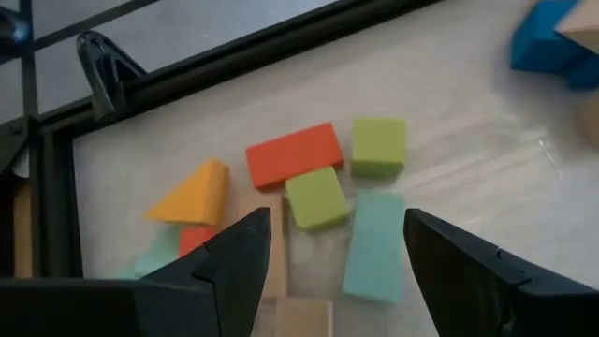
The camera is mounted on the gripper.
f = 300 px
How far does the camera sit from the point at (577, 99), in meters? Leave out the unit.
0.195
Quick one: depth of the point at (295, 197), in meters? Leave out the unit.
0.181
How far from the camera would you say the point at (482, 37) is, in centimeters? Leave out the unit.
21.8
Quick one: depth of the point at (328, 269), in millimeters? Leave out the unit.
191
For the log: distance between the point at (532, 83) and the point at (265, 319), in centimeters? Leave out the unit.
23.3
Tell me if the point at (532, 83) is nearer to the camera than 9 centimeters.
nope
